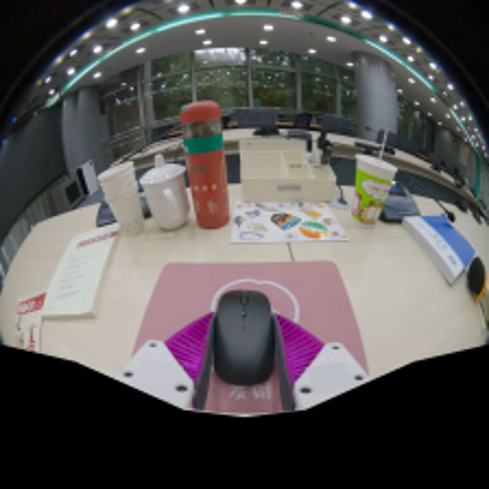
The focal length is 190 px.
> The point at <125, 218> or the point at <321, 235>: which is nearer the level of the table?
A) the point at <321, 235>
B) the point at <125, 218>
A) the point at <321, 235>
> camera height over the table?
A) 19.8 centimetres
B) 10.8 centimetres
A) 19.8 centimetres
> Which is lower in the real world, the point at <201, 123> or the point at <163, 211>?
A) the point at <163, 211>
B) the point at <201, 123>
A) the point at <163, 211>
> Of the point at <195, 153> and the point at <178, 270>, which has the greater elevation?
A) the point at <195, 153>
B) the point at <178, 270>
A) the point at <195, 153>
